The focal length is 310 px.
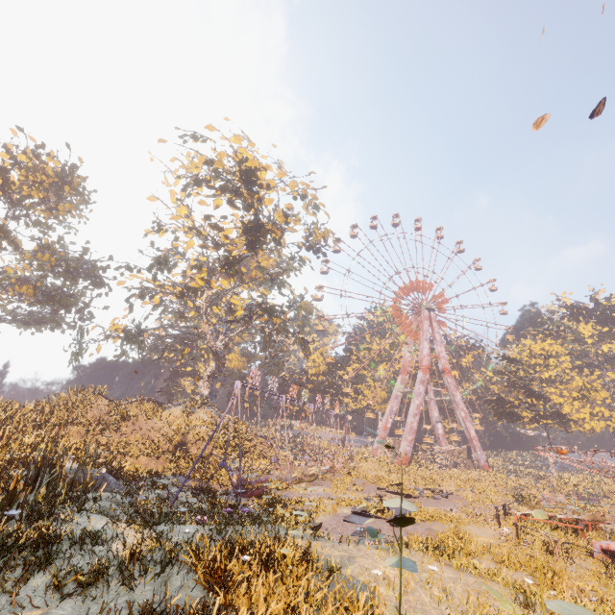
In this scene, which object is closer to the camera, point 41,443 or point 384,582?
point 384,582

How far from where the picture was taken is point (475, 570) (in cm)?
857

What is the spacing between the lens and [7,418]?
71.8ft

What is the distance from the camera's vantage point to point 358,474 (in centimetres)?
3172

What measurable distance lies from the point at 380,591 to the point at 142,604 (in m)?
4.46

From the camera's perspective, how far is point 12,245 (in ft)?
104

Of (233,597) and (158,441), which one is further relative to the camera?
(158,441)

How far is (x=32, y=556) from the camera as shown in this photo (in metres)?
5.96

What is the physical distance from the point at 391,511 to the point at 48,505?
15089mm

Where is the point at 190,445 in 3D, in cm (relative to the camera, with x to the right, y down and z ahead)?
(-963, 1137, 2536)

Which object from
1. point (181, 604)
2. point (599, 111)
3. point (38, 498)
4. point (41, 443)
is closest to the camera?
point (181, 604)

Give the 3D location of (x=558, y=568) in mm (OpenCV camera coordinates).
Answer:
(8695, 9028, 10641)

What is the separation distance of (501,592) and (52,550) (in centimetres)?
988

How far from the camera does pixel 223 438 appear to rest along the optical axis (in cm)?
2692

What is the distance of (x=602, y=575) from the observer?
10.5 meters

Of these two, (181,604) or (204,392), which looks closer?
(181,604)

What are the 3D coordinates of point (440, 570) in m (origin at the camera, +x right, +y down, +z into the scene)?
(3.37, 6.65, 7.78)

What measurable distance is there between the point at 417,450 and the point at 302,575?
53181mm

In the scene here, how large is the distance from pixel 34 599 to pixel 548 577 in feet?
42.5

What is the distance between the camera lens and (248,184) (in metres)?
24.0

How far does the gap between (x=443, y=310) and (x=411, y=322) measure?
10090mm

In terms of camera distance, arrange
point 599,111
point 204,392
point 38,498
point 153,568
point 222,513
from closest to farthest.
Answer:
point 599,111
point 153,568
point 38,498
point 222,513
point 204,392

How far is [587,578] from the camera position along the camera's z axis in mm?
9984
